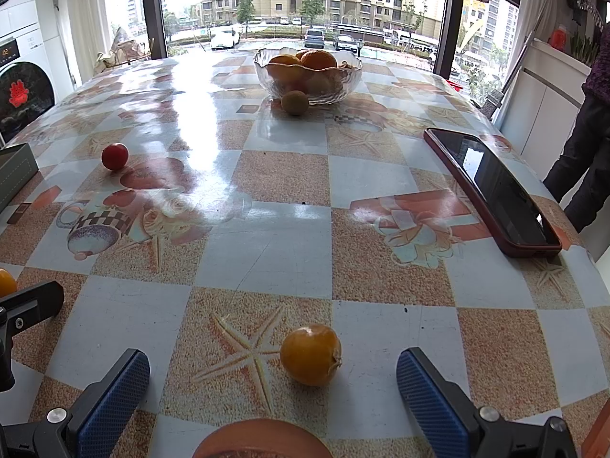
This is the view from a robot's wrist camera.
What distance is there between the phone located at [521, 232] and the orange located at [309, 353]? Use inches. 7.0 in
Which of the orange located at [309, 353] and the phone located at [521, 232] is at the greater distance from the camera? the phone
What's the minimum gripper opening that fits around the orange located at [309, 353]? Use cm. 2.2 cm
